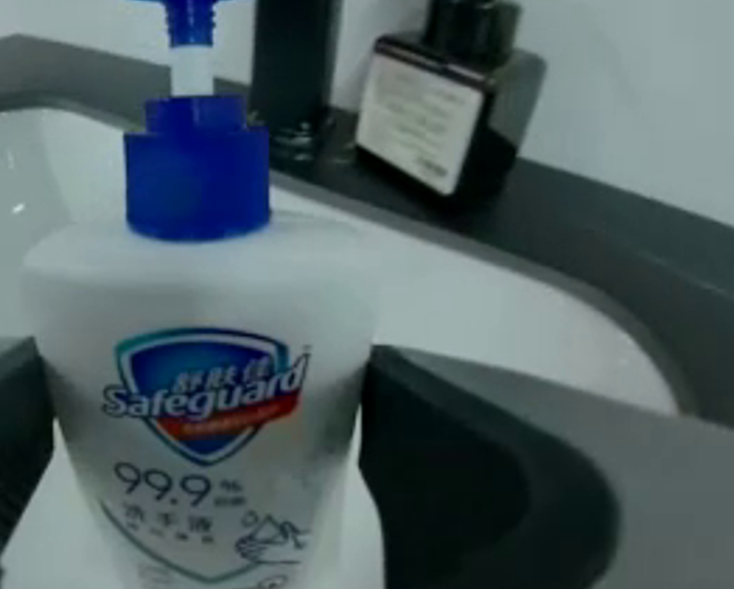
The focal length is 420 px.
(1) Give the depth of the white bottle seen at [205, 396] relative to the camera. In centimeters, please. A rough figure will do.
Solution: 7 cm
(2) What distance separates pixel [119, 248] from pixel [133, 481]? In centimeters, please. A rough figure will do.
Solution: 5 cm
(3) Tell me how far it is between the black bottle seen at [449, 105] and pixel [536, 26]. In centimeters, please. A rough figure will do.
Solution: 10 cm
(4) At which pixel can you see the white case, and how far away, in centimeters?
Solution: This photo doesn't show any white case.
